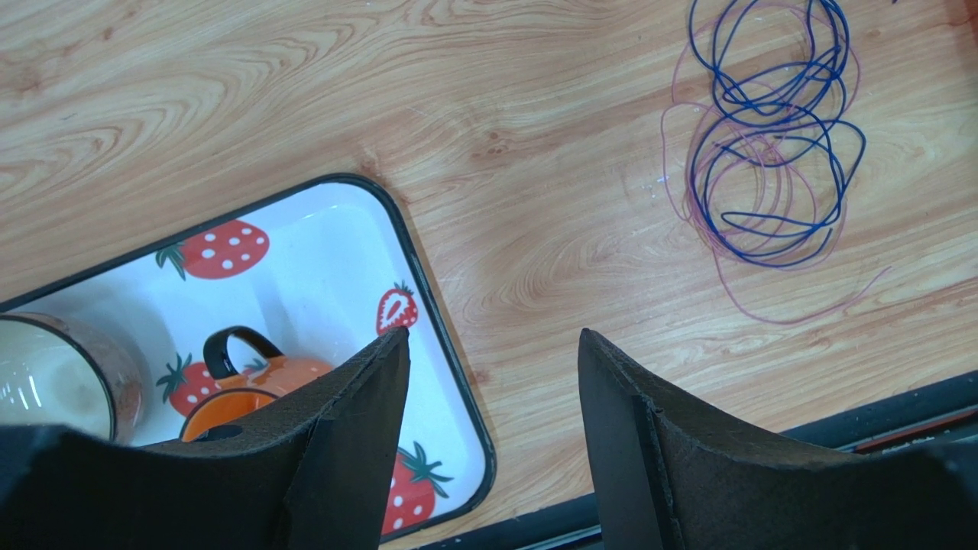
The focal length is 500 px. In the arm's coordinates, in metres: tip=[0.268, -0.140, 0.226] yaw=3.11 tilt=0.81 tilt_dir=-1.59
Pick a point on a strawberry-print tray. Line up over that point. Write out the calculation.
Strawberry-print tray: at (296, 268)
Where the gripper would land: (500, 287)
Gap right in the image ≈ -0.149 m
Gap up in the image ≈ 0.012 m
Image right, in the arm's axes = (cos(yaw), sin(yaw)) = (cos(3.11), sin(3.11)) = (-1.000, 0.032)
Image up, in the arm's axes = (-sin(yaw), cos(yaw)) = (-0.032, -1.000)
Move = gap right × image right + gap up × image up = -0.149 × (-1.000, 0.032) + 0.012 × (-0.032, -1.000) = (0.149, -0.017) m
New position = tip + move = (0.268, -0.140) + (0.149, -0.017) = (0.417, -0.157) m
Distance to move = √(0.149² + (-0.017)²) = 0.150 m
Lined up to begin with (within 0.02 m)? 0.150 ≥ 0.02, so no
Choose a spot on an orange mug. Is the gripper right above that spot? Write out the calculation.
Orange mug: at (253, 388)
Where the gripper would land: (500, 287)
Gap right in the image ≈ -0.141 m
Gap up in the image ≈ -0.053 m
Image right, in the arm's axes = (cos(yaw), sin(yaw)) = (cos(3.11), sin(3.11)) = (-1.000, 0.032)
Image up, in the arm's axes = (-sin(yaw), cos(yaw)) = (-0.032, -1.000)
Move = gap right × image right + gap up × image up = -0.141 × (-1.000, 0.032) + (-0.053) × (-0.032, -1.000) = (0.143, 0.048) m
New position = tip + move = (0.268, -0.140) + (0.143, 0.048) = (0.411, -0.092) m
Distance to move = √(0.143² + 0.048²) = 0.151 m
Lined up (within 0.02 m)? 0.151 ≥ 0.02, so no
